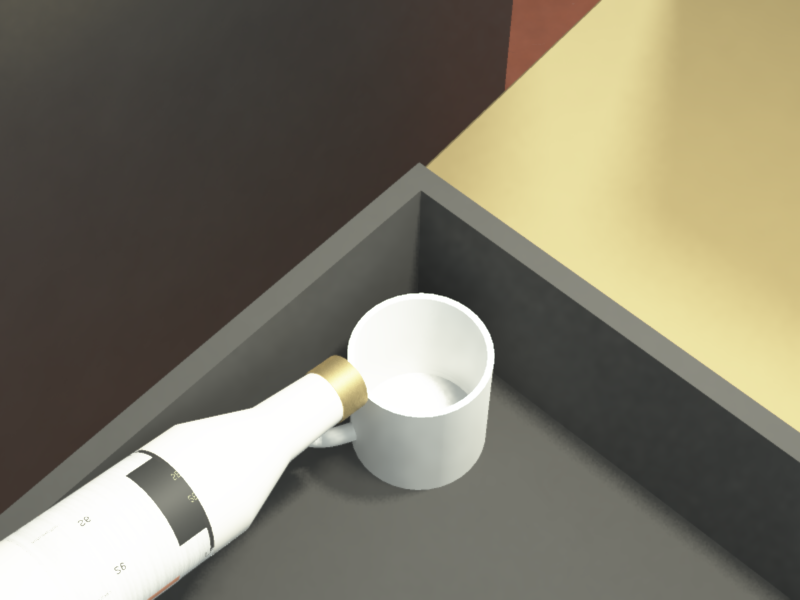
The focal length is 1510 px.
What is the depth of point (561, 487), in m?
0.826
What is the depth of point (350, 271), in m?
0.785
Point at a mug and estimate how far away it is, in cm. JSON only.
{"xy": [419, 376], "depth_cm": 86.1}
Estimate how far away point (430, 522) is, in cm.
81.3
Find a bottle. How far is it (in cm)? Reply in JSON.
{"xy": [174, 497], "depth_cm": 67.0}
